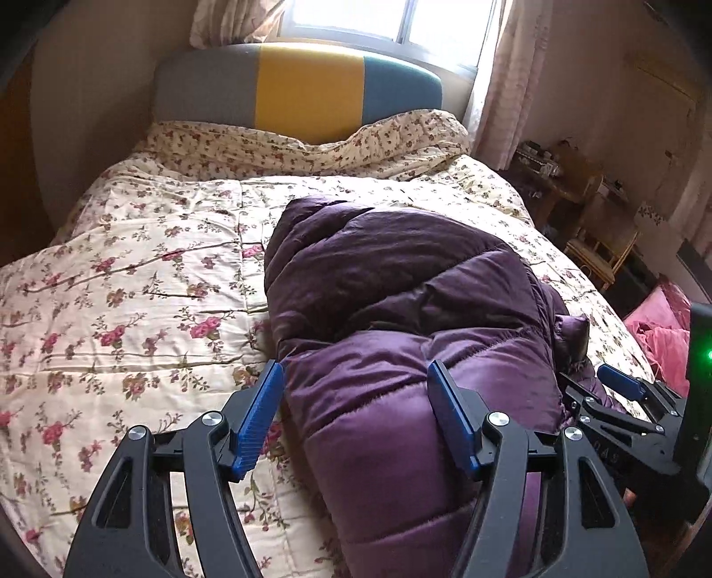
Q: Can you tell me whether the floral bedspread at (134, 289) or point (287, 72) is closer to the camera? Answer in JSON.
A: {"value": "floral bedspread at (134, 289)"}
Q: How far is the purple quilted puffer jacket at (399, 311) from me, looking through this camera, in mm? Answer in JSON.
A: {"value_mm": 153}
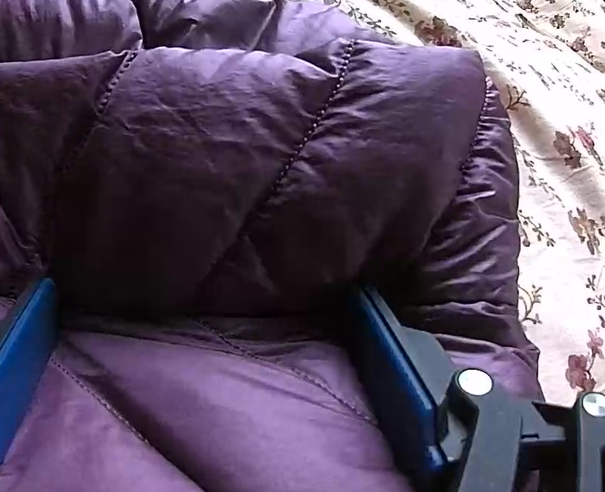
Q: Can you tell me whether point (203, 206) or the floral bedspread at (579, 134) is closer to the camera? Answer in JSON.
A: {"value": "point (203, 206)"}
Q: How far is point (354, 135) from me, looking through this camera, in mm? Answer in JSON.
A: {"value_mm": 103}
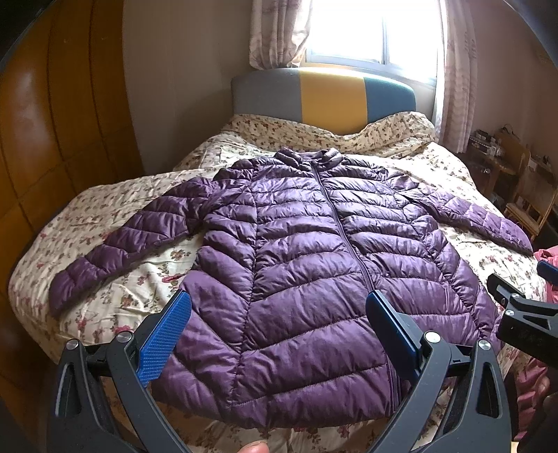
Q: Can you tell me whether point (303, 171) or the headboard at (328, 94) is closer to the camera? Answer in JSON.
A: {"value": "point (303, 171)"}
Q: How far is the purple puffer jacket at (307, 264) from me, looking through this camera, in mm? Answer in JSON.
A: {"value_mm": 259}
